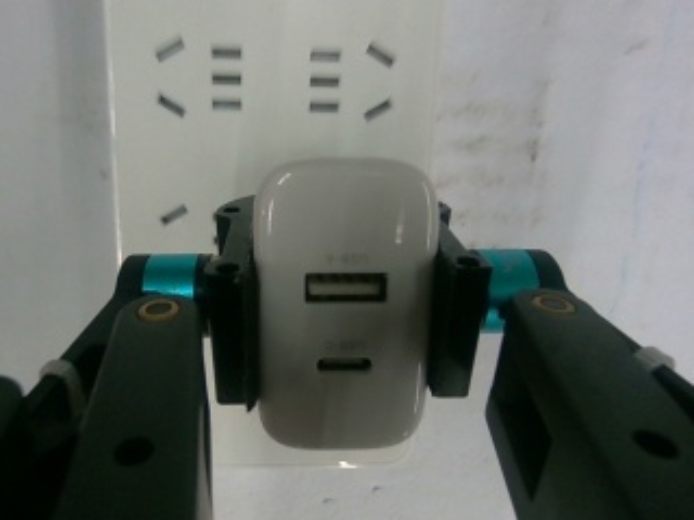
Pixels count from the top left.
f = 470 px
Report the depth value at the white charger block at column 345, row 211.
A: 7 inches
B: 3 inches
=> B: 3 inches
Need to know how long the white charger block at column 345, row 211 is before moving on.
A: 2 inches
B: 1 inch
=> A: 2 inches
